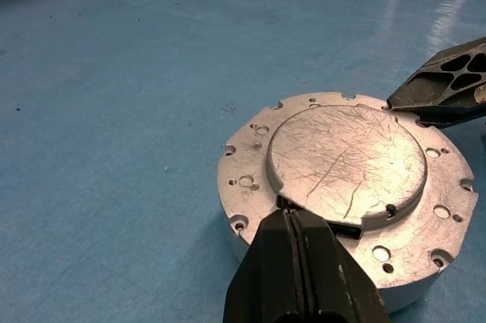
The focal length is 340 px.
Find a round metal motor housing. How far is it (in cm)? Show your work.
Pixel: (353, 161)
Opposite edges: (225, 149), (464, 233)
Span in pixels = sqrt((464 - 225)^2 + (233 - 149)^2) = 253 px
Actual span: about 8.7 cm
Depth = focal length * actual span / span in pixels = 340 * 8.7 / 253 = 11.7 cm
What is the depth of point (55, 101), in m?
0.23
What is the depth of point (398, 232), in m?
0.11
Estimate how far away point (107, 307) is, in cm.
13.2
